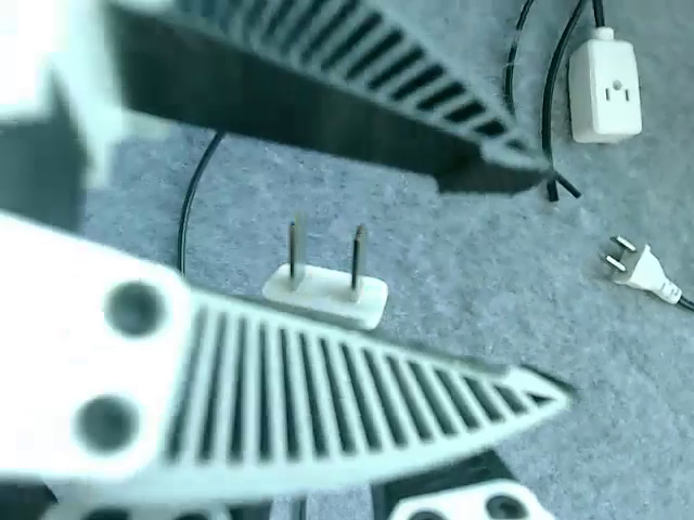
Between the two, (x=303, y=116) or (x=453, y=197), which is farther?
(x=453, y=197)

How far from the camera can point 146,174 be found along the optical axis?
0.23 meters

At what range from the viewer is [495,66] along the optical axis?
26.4 centimetres

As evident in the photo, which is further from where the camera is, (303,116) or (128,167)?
(128,167)

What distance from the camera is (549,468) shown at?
26.2cm

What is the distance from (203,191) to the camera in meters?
0.23

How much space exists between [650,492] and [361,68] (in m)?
0.30

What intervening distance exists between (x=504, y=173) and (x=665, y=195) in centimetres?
25.6

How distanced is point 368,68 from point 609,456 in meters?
0.28

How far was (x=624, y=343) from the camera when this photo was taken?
273mm

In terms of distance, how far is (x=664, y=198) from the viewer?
28.1cm

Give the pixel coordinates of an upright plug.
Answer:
(325, 295)

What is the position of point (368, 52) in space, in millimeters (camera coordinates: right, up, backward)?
(1, 28, -67)

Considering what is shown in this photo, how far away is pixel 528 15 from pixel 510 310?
161 mm

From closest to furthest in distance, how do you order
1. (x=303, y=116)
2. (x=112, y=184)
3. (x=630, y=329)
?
(x=303, y=116) < (x=112, y=184) < (x=630, y=329)

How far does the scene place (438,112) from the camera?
72mm

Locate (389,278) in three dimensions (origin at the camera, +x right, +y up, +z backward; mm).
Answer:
(17, -9, -249)

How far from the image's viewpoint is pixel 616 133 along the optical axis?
0.836ft
